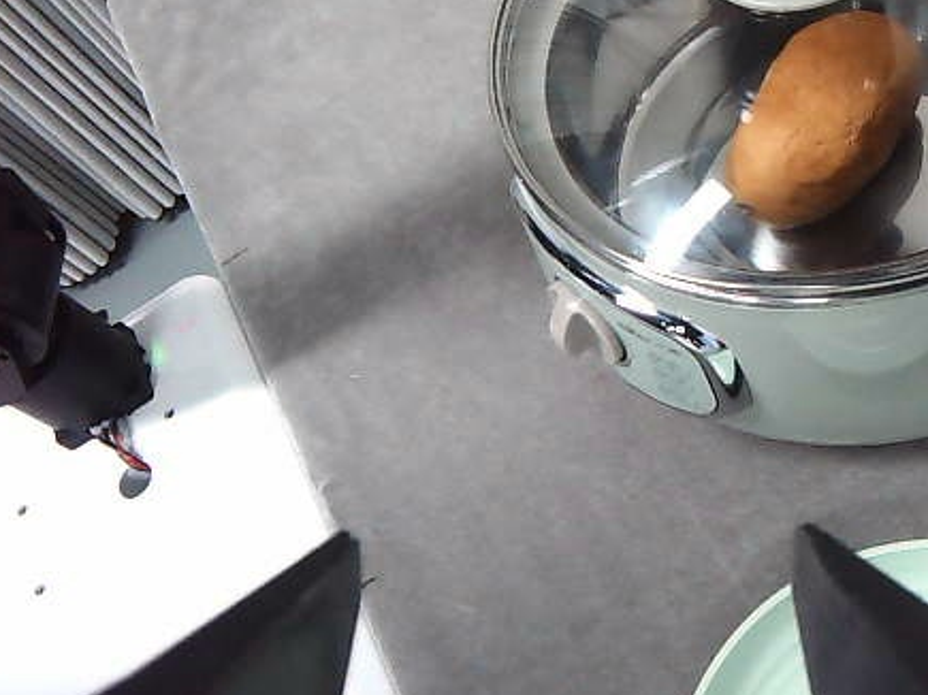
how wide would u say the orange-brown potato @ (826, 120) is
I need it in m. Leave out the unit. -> 0.057
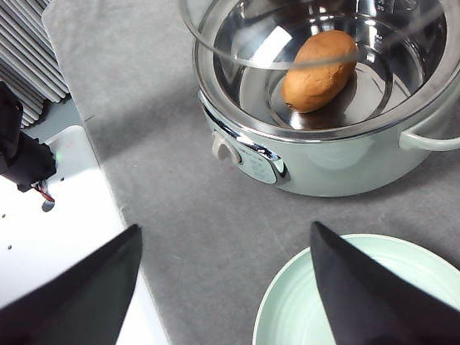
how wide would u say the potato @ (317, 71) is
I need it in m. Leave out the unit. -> 0.057
